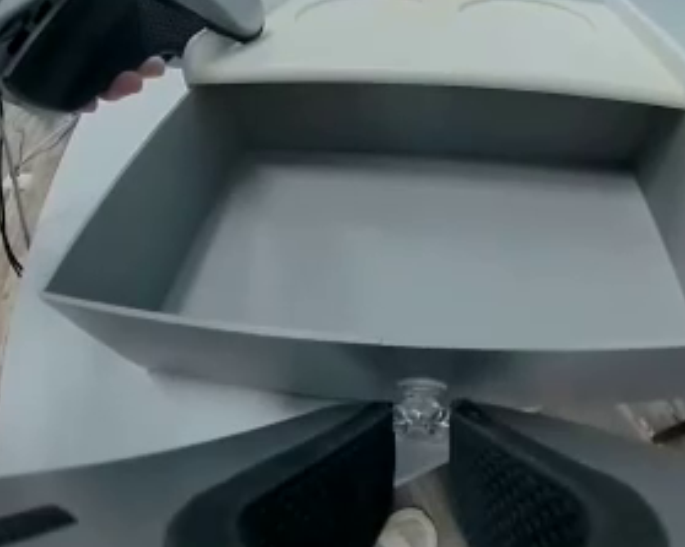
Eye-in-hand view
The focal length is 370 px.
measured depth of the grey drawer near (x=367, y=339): 0.106 metres
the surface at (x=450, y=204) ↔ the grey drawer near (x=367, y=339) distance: 0.095 metres
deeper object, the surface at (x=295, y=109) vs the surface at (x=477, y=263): The surface at (x=295, y=109)
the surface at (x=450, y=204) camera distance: 0.171 metres
